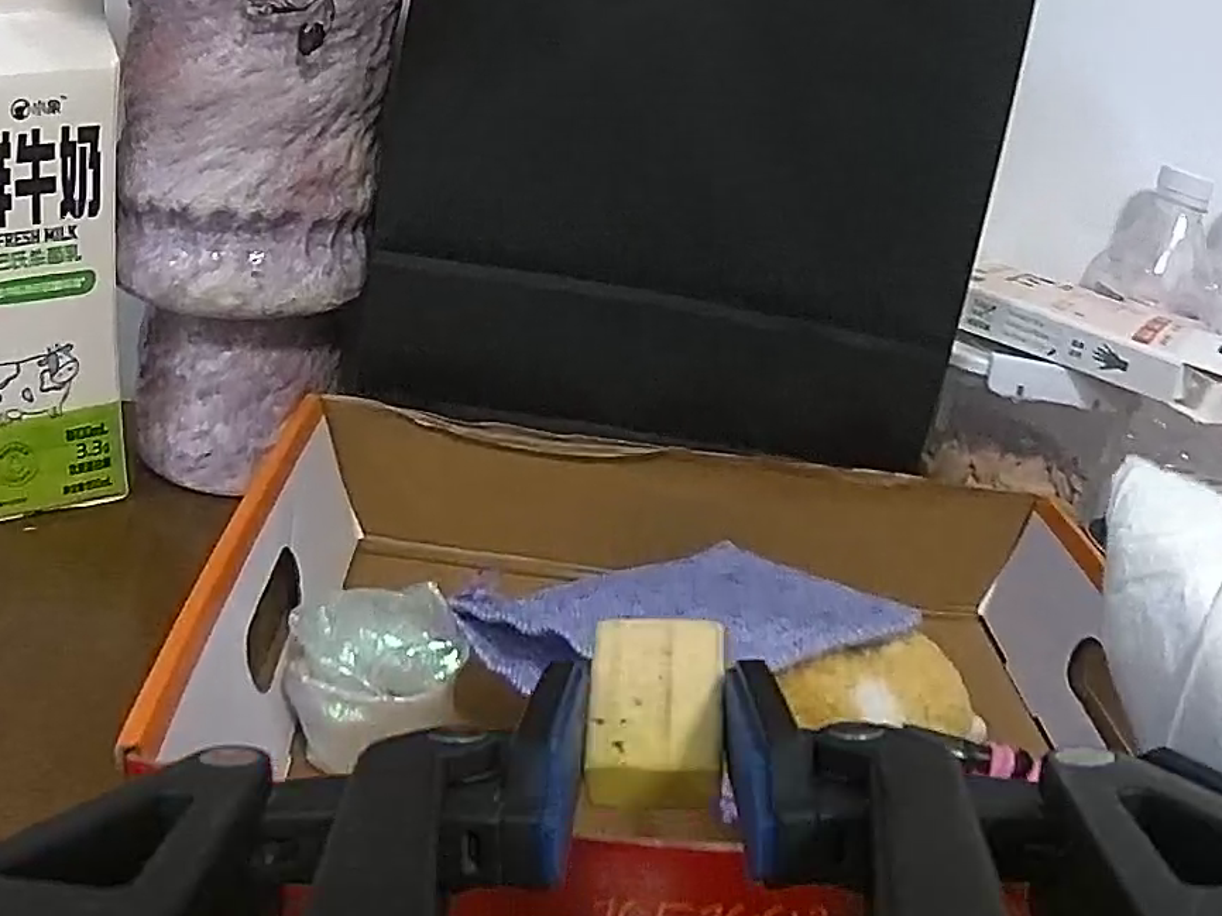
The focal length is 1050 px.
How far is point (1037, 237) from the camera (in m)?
0.552
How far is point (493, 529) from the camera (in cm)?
44.5
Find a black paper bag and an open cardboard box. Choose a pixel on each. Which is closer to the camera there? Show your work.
Black paper bag: pixel (706, 123), depth ≈ 41.1 cm
Open cardboard box: pixel (210, 603), depth ≈ 27.6 cm
Comparison: 27.6 < 41.1
Answer: open cardboard box
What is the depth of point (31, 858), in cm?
7.1
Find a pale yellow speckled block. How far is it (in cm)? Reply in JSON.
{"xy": [652, 709], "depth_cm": 13.9}
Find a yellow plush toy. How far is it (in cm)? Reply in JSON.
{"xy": [889, 690], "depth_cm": 32.0}
